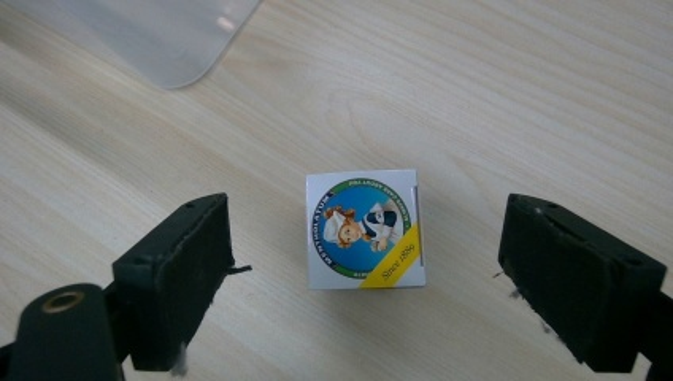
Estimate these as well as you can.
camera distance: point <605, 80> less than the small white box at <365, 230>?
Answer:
Nope.
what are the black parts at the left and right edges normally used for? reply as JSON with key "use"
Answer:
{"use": "gripping and holding objects"}
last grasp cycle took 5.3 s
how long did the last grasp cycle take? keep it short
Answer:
5.3 s
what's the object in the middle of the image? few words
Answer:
small white box with round blue logo
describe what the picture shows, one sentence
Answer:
A small white box with a round blue logo and a yellow corner stripe sits on a light wood-grain surface between two black gripper fingers, with part of a translucent plastic item at the top left.
